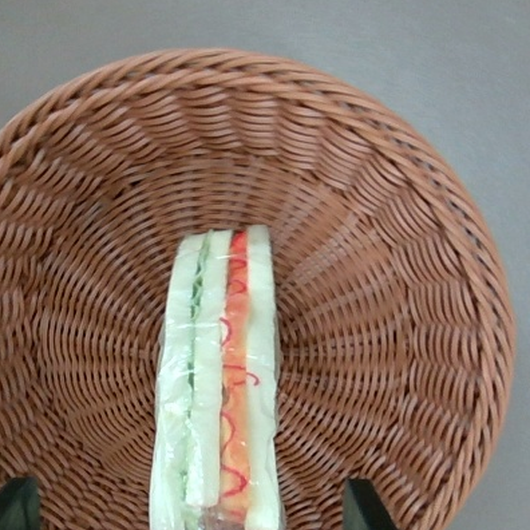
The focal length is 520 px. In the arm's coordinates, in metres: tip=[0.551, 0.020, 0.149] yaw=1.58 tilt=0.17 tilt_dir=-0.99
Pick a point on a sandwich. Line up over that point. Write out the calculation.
Sandwich: at (213, 400)
Where the gripper would land: (216, 429)
Offset right in the image: about -0.003 m
Offset up in the image: about 0.007 m
Image right, in the arm's axes = (cos(yaw), sin(yaw)) = (cos(1.58), sin(1.58)) = (-0.009, 1.000)
Image up, in the arm's axes = (-sin(yaw), cos(yaw)) = (-1.000, -0.009)
Move = offset right * image right + offset up * image up = -0.003 * (-0.009, 1.000) + 0.007 * (-1.000, -0.009) = (-0.007, -0.003) m
Goal = tip + move = (0.551, 0.020) + (-0.007, -0.003) = (0.544, 0.017) m
Distance to move = sqrt((-0.007)^2 + (-0.003)^2) = 0.008 m
Lined up already (within 0.02 m)? 0.008 < 0.02, so yes
